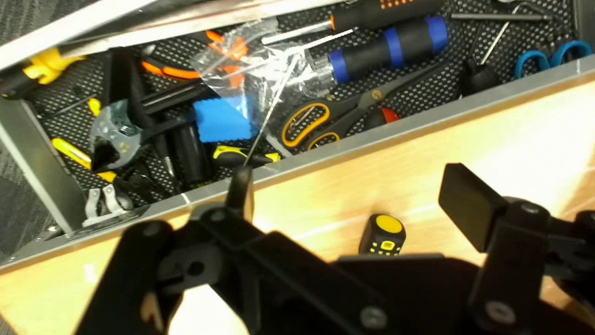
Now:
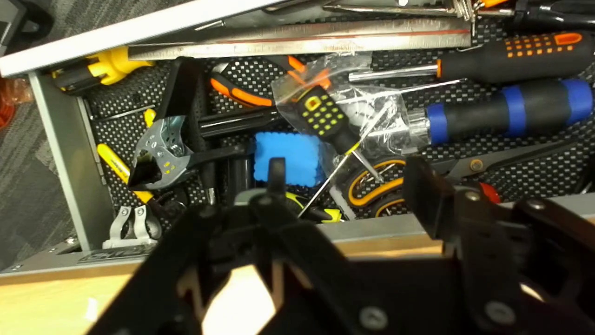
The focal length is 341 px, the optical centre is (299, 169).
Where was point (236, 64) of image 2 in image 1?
[162, 44]
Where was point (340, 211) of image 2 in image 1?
[279, 154]
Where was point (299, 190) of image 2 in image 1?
[241, 143]
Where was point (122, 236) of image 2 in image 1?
[98, 214]
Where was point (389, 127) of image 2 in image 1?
[302, 76]
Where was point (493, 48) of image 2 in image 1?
[370, 0]
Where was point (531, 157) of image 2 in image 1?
[418, 80]
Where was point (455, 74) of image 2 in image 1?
[346, 26]
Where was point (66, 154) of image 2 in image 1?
[26, 154]
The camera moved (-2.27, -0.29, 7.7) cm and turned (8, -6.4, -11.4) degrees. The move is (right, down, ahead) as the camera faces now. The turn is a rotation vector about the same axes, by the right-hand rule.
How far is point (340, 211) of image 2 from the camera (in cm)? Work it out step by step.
Match in image 1: (279, 154)
Lens distortion: small
With the camera's turn undone = (279, 154) rotated by (-8, 6.4, 11.4) degrees = (316, 202)
Parallax in x = 316 - 340 = -24 px
Pixels from centre = 316 - 299 = 17 px
Depth = (focal length · move right - pixels from centre · move ahead) / parallax = (341 · (-2.27) - 17 · 7.7) / (-24) = (-774.07 - 130.9) / (-24) = -904.97 / (-24) = 37.7 cm
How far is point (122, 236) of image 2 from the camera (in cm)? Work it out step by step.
Match in image 1: (98, 214)
Lens distortion: small
With the camera's turn undone = (98, 214) rotated by (-8, 6.4, 11.4) degrees = (134, 223)
Parallax in y = 223 - 236 = -13 px
Pixels from centre = 223 - 169 = 54 px
Depth = (focal length · move down - pixels from centre · move ahead) / parallax = (341 · (-0.29) - 54 · 7.7) / (-13) = (-98.89 - 415.8) / (-13) = -514.69 / (-13) = 39.6 cm
